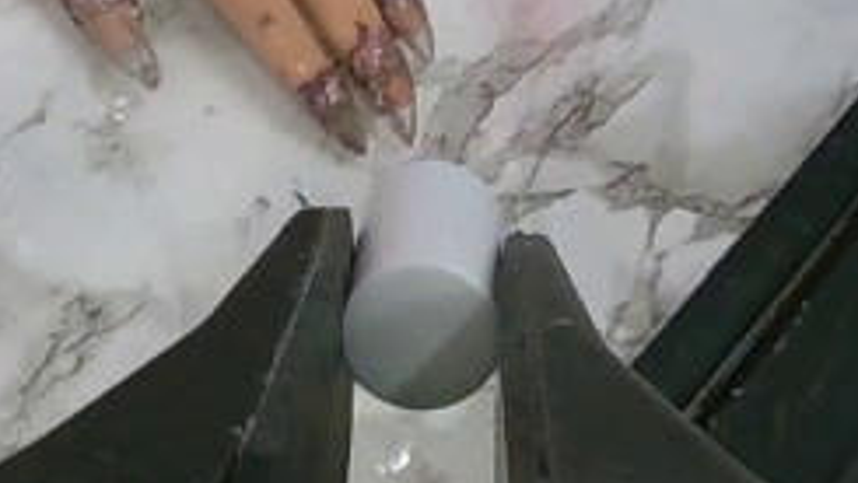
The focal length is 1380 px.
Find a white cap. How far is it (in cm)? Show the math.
Position in the image: (421, 313)
Opposite edges: (356, 281), (489, 288)
Apparent span = √((489 − 356)² + (288 − 281)²) = 133 px
True span ≈ 1.2 cm
Distance = focal length × true span / apparent span = 1380 × 1.2 / 133 = 12.5 cm
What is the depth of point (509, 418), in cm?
9.4
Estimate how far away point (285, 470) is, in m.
0.085
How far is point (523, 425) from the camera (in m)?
0.091
